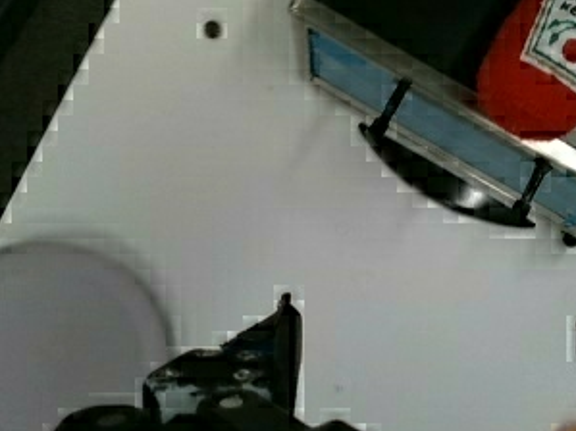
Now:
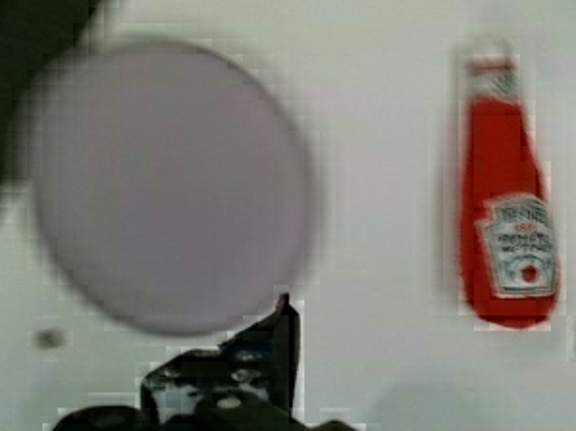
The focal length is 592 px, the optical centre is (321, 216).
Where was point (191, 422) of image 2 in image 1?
on the gripper
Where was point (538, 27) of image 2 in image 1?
out of view
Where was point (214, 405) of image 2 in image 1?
on the gripper
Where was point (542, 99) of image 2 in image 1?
out of view
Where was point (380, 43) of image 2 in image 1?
out of view
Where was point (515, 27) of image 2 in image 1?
out of view
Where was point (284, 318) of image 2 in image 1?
on the gripper
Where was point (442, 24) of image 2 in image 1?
out of view
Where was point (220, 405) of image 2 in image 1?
on the gripper
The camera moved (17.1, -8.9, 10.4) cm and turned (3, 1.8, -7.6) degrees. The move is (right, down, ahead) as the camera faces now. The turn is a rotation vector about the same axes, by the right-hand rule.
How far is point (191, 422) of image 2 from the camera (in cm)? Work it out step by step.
Match in image 1: it moves with the camera, so can't triangulate
Depth ≈ 10.3 cm
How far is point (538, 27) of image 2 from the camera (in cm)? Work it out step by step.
Match in image 1: out of view, so can't triangulate
Depth ≈ 47.7 cm
